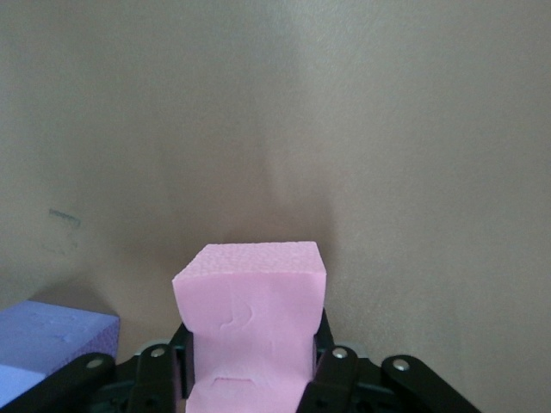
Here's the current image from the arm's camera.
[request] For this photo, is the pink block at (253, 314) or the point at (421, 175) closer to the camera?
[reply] The pink block at (253, 314).
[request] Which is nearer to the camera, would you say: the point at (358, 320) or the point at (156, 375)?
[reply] The point at (156, 375).
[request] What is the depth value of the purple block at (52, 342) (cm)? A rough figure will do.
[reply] 16cm.
